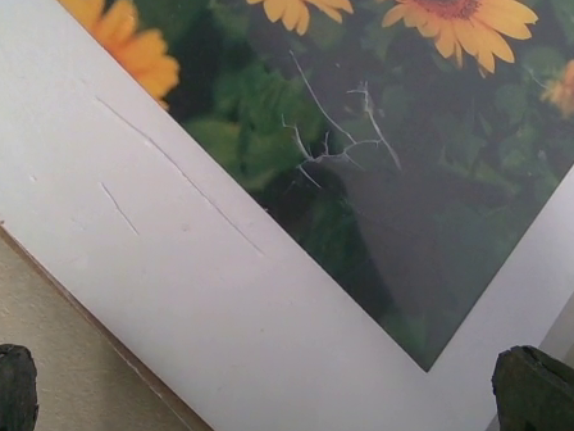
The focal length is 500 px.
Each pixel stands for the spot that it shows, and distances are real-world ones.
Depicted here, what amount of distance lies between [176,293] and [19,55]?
7.5 centimetres

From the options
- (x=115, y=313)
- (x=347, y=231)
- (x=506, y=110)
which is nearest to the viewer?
(x=115, y=313)

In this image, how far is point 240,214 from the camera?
0.14 m

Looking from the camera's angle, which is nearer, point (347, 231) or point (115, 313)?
point (115, 313)

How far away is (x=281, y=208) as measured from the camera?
0.15 metres

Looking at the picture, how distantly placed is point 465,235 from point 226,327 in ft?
0.28

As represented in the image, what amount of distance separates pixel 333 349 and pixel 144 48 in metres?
0.10

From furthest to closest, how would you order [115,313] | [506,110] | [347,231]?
[506,110]
[347,231]
[115,313]

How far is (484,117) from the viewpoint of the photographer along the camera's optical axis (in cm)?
17.6

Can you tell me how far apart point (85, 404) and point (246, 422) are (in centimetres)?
4.2

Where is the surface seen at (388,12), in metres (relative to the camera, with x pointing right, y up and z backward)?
(0.034, 0.069, -0.170)

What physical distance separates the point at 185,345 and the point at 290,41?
0.10m

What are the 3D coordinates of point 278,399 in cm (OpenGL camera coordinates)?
(-0.2, -5.0, -13.8)

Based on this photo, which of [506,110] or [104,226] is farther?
[506,110]

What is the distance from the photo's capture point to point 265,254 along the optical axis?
144 millimetres

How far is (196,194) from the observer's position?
13.9 cm

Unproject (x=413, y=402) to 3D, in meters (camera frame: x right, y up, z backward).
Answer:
(0.037, -0.055, -0.151)

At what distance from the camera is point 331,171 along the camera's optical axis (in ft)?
0.51

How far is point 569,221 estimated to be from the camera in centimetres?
18.1

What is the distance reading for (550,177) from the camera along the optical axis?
0.595 ft

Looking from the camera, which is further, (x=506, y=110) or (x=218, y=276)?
(x=506, y=110)

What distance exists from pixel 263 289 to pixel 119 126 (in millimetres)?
60

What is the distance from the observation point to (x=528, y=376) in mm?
86
